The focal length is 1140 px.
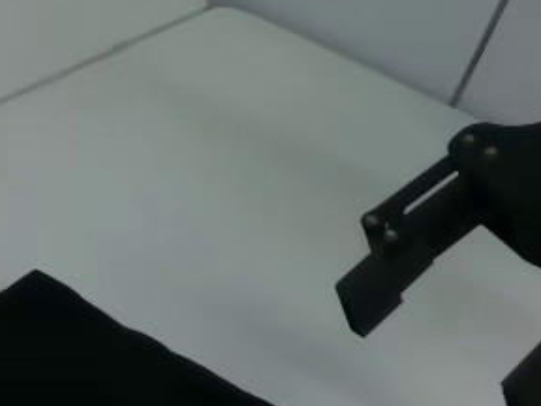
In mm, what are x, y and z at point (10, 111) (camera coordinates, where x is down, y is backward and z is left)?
(-48, -599, 138)

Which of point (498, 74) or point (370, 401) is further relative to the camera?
point (498, 74)

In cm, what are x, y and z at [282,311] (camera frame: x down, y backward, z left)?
(5.0, -53.4, -0.5)

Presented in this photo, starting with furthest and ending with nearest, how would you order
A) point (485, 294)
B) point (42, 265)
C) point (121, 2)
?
1. point (121, 2)
2. point (485, 294)
3. point (42, 265)

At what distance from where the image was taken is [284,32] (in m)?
0.866

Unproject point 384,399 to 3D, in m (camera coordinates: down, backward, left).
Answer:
(0.084, -0.504, -0.048)

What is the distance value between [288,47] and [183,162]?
243 millimetres

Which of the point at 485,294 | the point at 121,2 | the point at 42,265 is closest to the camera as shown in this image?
the point at 42,265

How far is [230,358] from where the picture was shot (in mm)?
485

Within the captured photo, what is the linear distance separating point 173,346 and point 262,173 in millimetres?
192

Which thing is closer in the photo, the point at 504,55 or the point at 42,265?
the point at 42,265

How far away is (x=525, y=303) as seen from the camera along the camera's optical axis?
24.76 inches

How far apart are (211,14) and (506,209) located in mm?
513

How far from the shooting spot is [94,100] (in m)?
0.646

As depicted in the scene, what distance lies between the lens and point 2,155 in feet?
1.831

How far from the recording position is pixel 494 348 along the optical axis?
575 millimetres

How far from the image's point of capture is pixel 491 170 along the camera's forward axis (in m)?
0.365

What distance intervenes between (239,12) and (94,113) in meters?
0.263

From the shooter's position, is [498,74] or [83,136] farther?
[498,74]

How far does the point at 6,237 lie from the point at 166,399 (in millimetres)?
115

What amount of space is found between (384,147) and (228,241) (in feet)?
0.674

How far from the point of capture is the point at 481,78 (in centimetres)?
83.9

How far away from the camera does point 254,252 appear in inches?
22.44
